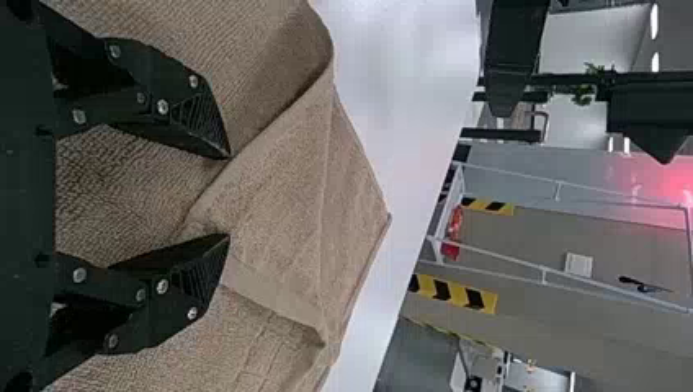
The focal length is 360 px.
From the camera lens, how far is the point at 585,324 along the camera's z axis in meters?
1.721

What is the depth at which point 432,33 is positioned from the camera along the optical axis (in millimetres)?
495

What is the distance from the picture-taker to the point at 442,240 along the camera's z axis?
6.075 feet

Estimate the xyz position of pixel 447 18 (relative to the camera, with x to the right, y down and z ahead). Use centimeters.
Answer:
(14.6, -26.9, 54.0)

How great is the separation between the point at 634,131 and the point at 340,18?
195.6 centimetres

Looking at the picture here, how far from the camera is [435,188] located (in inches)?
23.11

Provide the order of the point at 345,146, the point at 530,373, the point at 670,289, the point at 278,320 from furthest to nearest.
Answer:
the point at 530,373 > the point at 670,289 > the point at 345,146 > the point at 278,320

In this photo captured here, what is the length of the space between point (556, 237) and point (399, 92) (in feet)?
6.572

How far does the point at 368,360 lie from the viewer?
43.6 cm

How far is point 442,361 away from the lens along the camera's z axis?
199.42 inches

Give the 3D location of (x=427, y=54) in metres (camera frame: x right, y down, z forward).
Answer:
(0.104, -0.192, 0.486)

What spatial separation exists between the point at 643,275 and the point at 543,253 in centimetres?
45.1

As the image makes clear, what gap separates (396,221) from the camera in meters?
0.459

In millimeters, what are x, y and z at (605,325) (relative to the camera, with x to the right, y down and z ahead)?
(1217, 631, 1686)

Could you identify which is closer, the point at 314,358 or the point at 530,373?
the point at 314,358

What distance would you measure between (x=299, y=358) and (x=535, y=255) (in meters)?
2.060

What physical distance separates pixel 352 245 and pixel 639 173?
8.081 ft

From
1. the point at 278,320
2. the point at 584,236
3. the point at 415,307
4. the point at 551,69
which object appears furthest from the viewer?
the point at 551,69

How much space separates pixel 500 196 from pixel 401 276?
2.024 metres

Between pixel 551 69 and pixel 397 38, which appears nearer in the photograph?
pixel 397 38

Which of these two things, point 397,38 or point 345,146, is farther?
point 397,38

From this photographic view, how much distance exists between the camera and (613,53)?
8.390 metres

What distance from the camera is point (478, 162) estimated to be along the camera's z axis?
2.555 metres
